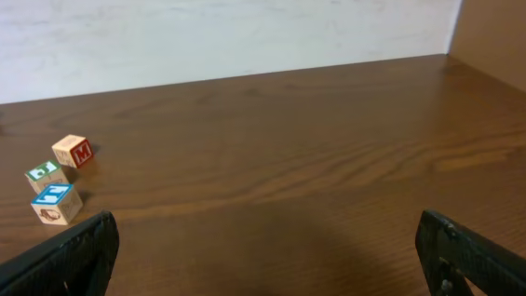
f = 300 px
How wide do my fingers need to spread to hold the pale block at column 56, row 204?
Answer:
0.044 metres.
